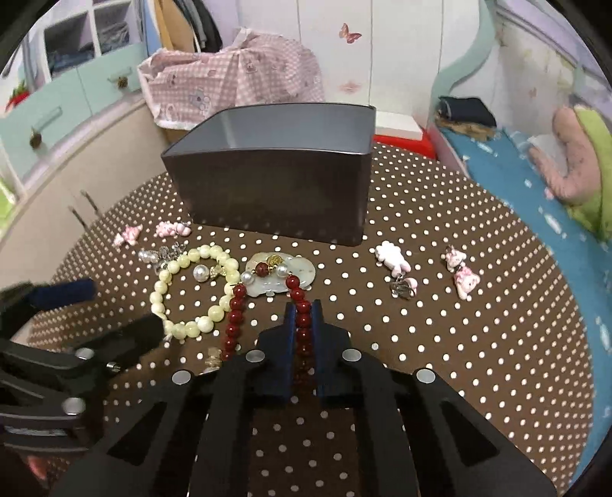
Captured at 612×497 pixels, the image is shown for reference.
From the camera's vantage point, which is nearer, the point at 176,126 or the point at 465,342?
the point at 465,342

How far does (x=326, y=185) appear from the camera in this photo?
0.410 feet

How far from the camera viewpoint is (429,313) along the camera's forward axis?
122 mm

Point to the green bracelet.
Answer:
[191, 291]

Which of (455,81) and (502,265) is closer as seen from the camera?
(502,265)

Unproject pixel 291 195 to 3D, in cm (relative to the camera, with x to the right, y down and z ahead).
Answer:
(-0.6, -3.5, 13.8)

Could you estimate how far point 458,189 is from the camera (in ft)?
0.622

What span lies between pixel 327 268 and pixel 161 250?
0.134 metres

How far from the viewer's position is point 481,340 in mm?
104

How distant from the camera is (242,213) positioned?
0.534ft

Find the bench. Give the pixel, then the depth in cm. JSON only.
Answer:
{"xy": [458, 343], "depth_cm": 10.7}

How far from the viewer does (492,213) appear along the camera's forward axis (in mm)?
168

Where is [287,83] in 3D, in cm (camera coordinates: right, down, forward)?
(-5.9, -70.9, 79.4)

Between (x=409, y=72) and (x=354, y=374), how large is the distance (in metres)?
1.526

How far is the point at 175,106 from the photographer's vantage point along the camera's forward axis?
67.1cm

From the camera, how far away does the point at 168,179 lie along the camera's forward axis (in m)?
0.251

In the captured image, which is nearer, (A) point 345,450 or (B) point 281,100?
(A) point 345,450

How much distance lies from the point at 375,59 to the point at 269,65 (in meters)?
0.741

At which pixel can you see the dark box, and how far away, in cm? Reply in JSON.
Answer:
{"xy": [274, 191], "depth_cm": 13.8}

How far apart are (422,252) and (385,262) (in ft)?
0.108

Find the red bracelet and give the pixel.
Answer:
[234, 316]
